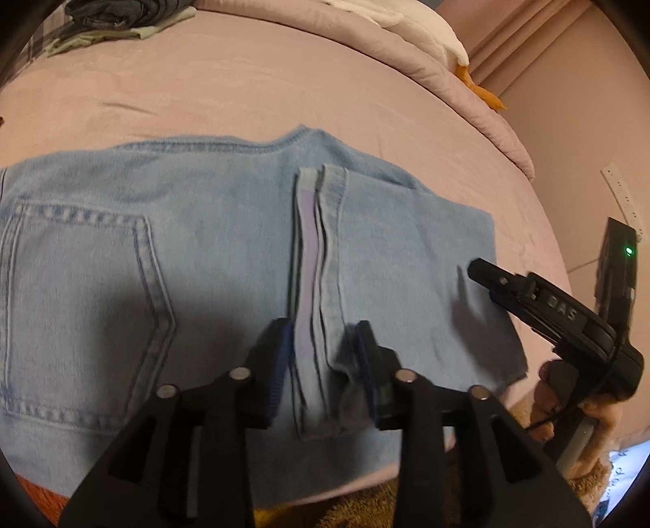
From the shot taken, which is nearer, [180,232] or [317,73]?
[180,232]

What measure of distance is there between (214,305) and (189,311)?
0.038 ft

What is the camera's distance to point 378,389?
73mm

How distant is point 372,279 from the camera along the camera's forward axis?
141mm

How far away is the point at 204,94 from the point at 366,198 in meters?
0.166

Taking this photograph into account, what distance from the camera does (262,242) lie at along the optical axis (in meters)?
0.122

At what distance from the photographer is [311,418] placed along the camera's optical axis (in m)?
0.098

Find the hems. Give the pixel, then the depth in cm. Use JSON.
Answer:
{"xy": [321, 264], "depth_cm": 12.8}

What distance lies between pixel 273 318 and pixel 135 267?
6.9cm

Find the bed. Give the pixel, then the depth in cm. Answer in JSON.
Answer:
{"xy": [244, 81], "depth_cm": 18.5}

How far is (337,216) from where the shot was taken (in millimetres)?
142

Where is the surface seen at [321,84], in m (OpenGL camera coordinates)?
(-0.006, 0.218, -0.242)

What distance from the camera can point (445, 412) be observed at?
63mm

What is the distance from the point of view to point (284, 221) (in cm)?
13.3

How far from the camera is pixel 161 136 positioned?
125mm

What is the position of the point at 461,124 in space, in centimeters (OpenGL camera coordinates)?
(32.8, 34.2, -46.8)

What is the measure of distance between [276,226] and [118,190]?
89 millimetres

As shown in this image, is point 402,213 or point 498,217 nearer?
point 402,213

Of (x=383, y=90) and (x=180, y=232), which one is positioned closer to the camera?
(x=180, y=232)
